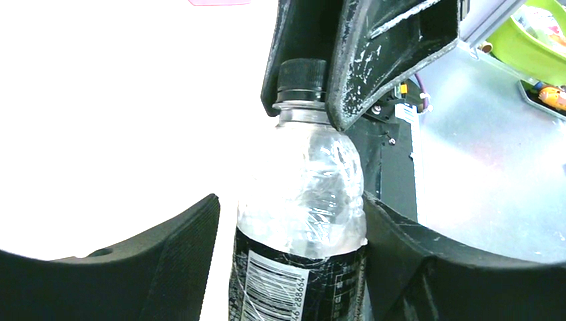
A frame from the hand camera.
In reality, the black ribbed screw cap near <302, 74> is 0.019 m wide.
